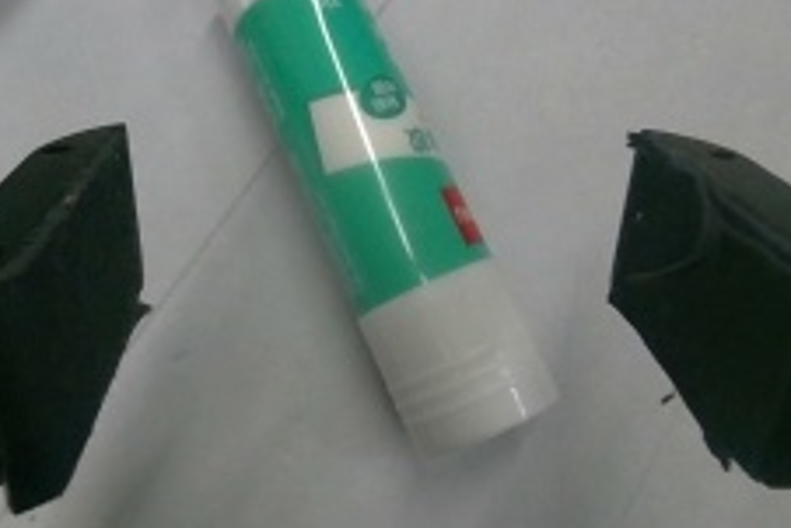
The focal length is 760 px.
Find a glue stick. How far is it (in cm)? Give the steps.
Location: (379, 173)
Edge pixels: (314, 205), (436, 145)
Span in the image = sqrt((436 - 314)**2 + (205 - 145)**2) = 136 px
Actual span ~ 2.3 cm
Distance = focal length * actual span / span in the image = 760 * 2.3 / 136 = 12.9 cm
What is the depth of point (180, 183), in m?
0.144
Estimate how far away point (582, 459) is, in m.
0.140
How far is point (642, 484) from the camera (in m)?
0.140
